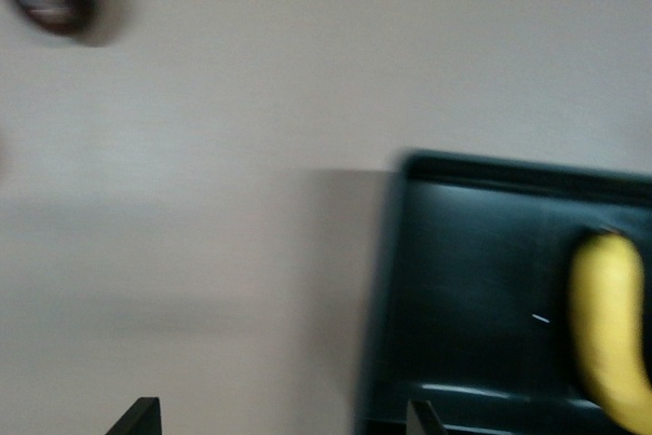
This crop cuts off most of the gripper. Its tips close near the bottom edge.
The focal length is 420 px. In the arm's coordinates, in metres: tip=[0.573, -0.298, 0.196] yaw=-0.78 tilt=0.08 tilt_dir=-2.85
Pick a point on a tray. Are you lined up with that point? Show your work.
Tray: pixel (469, 313)
Going straight down, the gripper lands at: (307, 298)
Offset right in the picture ≈ 0.139 m
Offset up in the picture ≈ -0.014 m
Picture right, in the arm's axes = (cos(yaw), sin(yaw)) = (cos(-0.78), sin(-0.78)) = (0.711, -0.703)
Picture up, in the arm's axes = (-sin(yaw), cos(yaw)) = (0.703, 0.711)
Move = offset right × picture right + offset up × picture up = 0.139 × (0.711, -0.703) + (-0.014) × (0.703, 0.711) = (0.089, -0.108) m
Goal = tip + move = (0.573, -0.298) + (0.089, -0.108) = (0.662, -0.406) m
Length of the move = √(0.089² + (-0.108)²) = 0.140 m
Lined up (within 0.02 m)? 0.140 ≥ 0.02, so no
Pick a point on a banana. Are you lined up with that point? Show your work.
Banana: pixel (609, 335)
Going straight down, the gripper lands at: (307, 298)
Offset right in the picture ≈ 0.233 m
Offset up in the picture ≈ -0.020 m
Picture right, in the arm's axes = (cos(yaw), sin(yaw)) = (cos(-0.78), sin(-0.78)) = (0.711, -0.703)
Picture up, in the arm's axes = (-sin(yaw), cos(yaw)) = (0.703, 0.711)
Move = offset right × picture right + offset up × picture up = 0.233 × (0.711, -0.703) + (-0.020) × (0.703, 0.711) = (0.152, -0.178) m
Goal = tip + move = (0.573, -0.298) + (0.152, -0.178) = (0.725, -0.476) m
Length of the move = √(0.152² + (-0.178)²) = 0.234 m
Lined up (within 0.02 m)? 0.234 ≥ 0.02, so no
